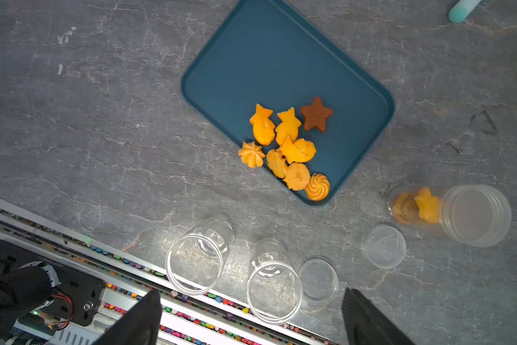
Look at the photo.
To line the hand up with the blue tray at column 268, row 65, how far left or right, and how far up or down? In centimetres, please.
2.5 to the right, 9.4 up
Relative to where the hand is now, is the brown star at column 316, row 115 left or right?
right
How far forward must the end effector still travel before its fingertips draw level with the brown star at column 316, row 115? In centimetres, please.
28.5
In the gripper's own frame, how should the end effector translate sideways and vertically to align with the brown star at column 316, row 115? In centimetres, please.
9.9 to the right, 2.8 up
